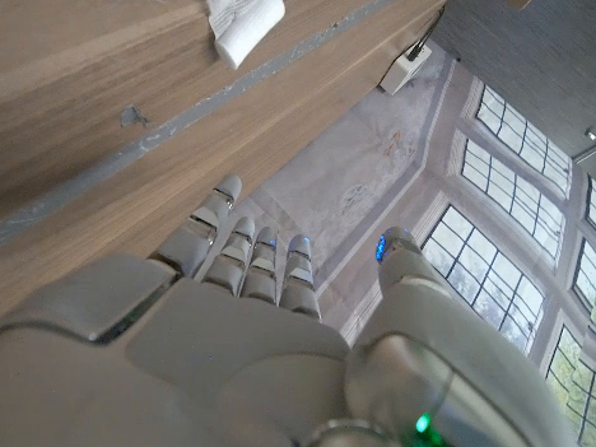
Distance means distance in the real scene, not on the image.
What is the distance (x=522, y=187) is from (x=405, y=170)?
13.41 inches

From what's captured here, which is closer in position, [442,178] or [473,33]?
[442,178]

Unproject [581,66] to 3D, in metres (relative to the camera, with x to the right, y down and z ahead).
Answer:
(1.340, -0.684, 1.472)

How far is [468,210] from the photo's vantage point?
26.27 inches

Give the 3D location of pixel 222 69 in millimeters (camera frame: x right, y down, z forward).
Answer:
(-60, -112, 224)

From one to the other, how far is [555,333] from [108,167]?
830 millimetres

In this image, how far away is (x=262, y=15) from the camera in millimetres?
197

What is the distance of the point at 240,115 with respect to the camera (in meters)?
0.294

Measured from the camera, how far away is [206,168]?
315mm

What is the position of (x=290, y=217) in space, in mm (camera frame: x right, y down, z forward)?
(-14, -10, 525)

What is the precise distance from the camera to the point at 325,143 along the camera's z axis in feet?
2.064

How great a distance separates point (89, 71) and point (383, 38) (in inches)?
20.25

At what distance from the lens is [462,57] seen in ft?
5.771

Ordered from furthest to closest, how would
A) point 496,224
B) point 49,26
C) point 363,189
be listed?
point 496,224 > point 363,189 > point 49,26

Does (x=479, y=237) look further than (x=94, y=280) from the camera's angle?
Yes

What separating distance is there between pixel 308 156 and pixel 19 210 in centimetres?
49.4

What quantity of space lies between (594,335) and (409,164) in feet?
1.763

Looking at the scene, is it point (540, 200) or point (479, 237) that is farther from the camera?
point (540, 200)

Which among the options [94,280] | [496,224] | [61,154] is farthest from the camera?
[496,224]

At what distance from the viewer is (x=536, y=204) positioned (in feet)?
2.476

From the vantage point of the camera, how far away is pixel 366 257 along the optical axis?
0.529 metres

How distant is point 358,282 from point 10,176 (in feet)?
1.513

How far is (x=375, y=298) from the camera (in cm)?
50.0
